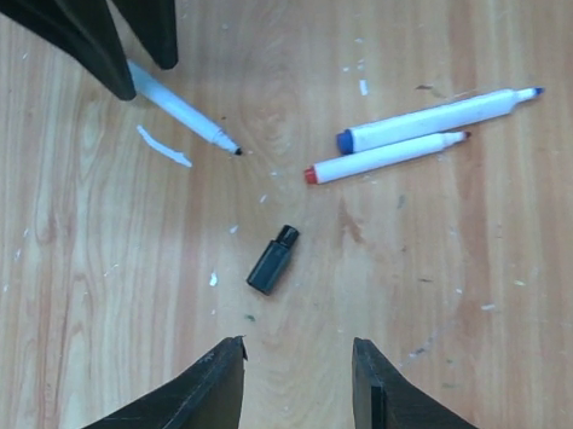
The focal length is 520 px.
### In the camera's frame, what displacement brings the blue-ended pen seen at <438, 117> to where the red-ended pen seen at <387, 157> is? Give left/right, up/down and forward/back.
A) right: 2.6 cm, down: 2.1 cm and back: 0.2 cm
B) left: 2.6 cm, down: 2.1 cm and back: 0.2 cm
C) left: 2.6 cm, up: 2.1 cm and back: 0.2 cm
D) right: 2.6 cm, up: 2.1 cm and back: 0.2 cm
B) left: 2.6 cm, down: 2.1 cm and back: 0.2 cm

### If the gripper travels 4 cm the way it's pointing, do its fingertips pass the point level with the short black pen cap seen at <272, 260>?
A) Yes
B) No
B) No

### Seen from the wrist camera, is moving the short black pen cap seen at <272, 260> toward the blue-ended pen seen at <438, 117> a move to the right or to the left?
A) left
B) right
B) right

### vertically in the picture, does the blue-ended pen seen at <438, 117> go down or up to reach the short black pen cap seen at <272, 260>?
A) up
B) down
B) down

